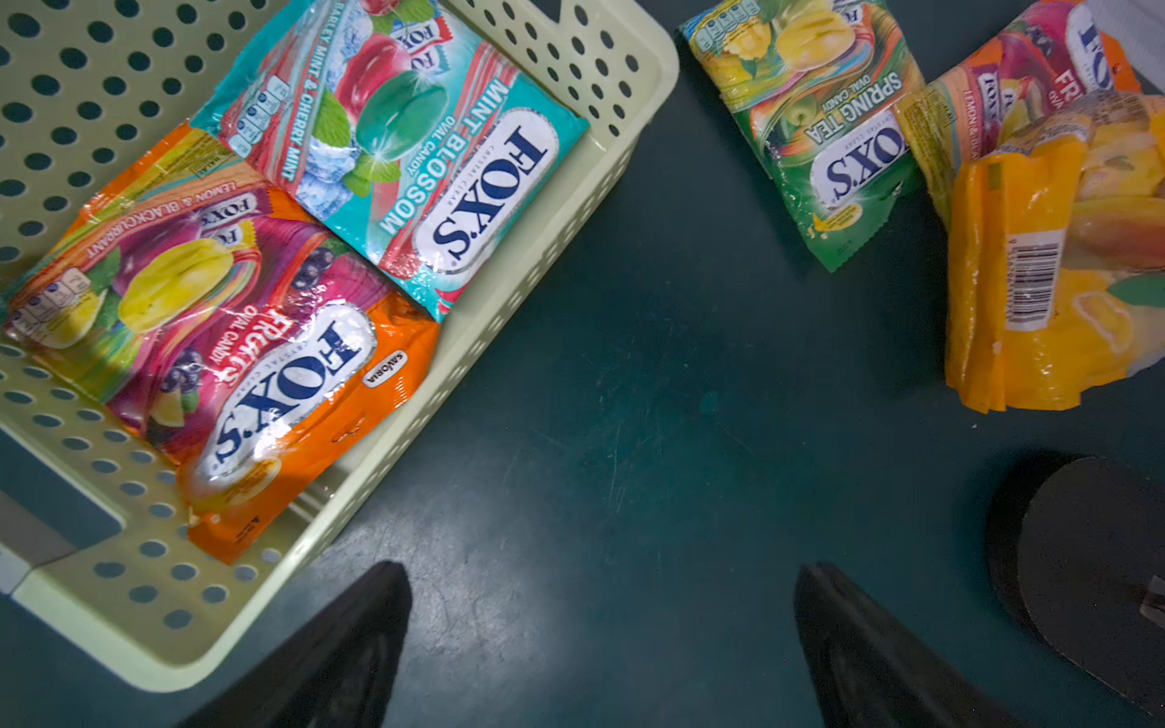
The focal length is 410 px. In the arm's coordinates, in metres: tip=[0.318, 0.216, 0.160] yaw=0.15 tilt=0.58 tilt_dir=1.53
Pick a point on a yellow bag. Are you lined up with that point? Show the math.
Yellow bag: pixel (1057, 216)
Where the gripper would land: (565, 476)
Error right in the picture ≈ 0.242 m
Error up in the picture ≈ 0.129 m
Picture right, in the arm's axes = (cos(yaw), sin(yaw)) = (cos(0.15), sin(0.15)) = (0.989, 0.149)
Picture up, in the arm's axes = (-sin(yaw), cos(yaw)) = (-0.149, 0.989)
Move = error right × picture right + error up × picture up = 0.242 × (0.989, 0.149) + 0.129 × (-0.149, 0.989) = (0.220, 0.164) m
Target = tip + move = (0.318, 0.216) + (0.220, 0.164) = (0.538, 0.380) m
Length of the move = √(0.220² + 0.164²) = 0.274 m
Lined up (within 0.02 m)? 0.274 ≥ 0.02, so no
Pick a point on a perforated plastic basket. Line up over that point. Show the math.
Perforated plastic basket: pixel (111, 67)
Where the gripper would land: (565, 476)
Error right in the picture ≈ -0.204 m
Error up in the picture ≈ 0.173 m
Picture right, in the arm's axes = (cos(yaw), sin(yaw)) = (cos(0.15), sin(0.15)) = (0.989, 0.149)
Picture up, in the arm's axes = (-sin(yaw), cos(yaw)) = (-0.149, 0.989)
Move = error right × picture right + error up × picture up = -0.204 × (0.989, 0.149) + 0.173 × (-0.149, 0.989) = (-0.228, 0.141) m
Target = tip + move = (0.318, 0.216) + (-0.228, 0.141) = (0.090, 0.357) m
Length of the move = √((-0.228)² + 0.141²) = 0.268 m
Lined up already (within 0.02 m)? 0.268 ≥ 0.02, so no
